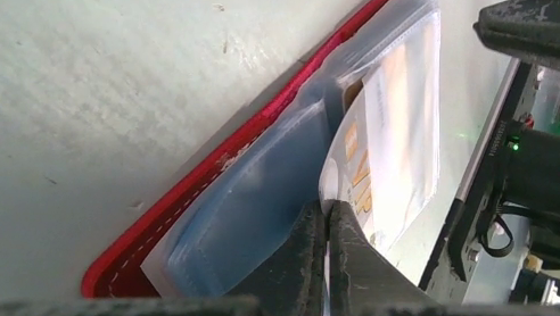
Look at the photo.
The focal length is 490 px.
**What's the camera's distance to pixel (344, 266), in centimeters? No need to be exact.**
9 centimeters

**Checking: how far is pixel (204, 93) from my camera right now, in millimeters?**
113 millimeters

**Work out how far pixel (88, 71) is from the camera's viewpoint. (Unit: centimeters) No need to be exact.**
9 centimeters

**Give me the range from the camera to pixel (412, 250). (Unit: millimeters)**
273 millimeters

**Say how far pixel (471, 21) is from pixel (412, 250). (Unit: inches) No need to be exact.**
5 inches

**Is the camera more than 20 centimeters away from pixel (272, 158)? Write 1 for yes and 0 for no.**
0

